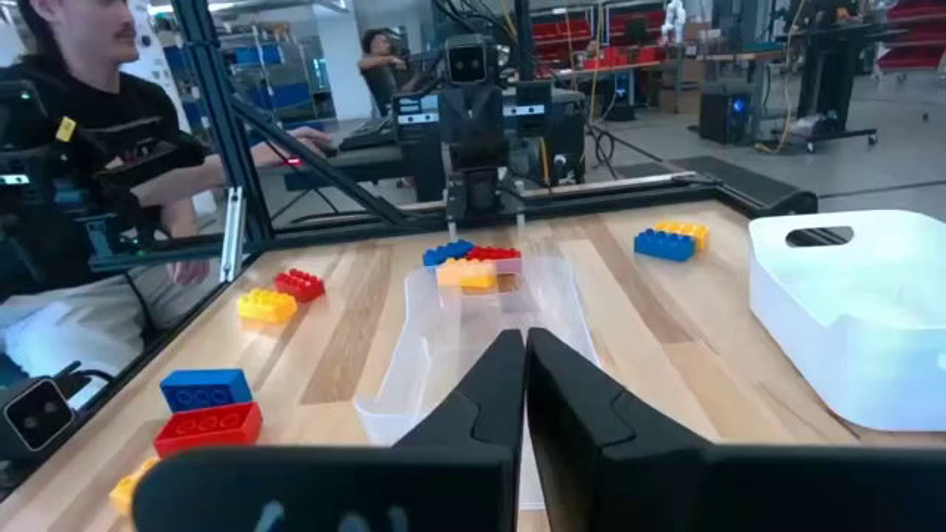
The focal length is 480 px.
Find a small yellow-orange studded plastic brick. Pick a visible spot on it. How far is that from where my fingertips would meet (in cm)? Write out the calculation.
Where the fingertips would meet: at (526, 347), depth ≈ 10.9 cm
Small yellow-orange studded plastic brick: at (268, 305), depth ≈ 53.1 cm
Forward = object depth - fingertip depth = 53.1 - 10.9 = 42.2 cm
Right of the fingertips ≈ -24.7 cm
Down from the fingertips ≈ 2.5 cm
Distance = sqrt(forward^2 + right^2 + down^2) = sqrt(42.2^2 + (-24.7)^2 + 2.5^2) = 49.0 cm
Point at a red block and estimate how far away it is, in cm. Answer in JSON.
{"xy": [222, 426], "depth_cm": 34.5}
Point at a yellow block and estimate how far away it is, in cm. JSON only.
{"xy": [682, 228], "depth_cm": 59.7}
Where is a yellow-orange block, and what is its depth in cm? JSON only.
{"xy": [116, 495], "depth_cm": 29.7}
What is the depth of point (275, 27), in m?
4.518
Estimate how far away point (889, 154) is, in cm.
406.5
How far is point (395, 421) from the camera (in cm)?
24.7
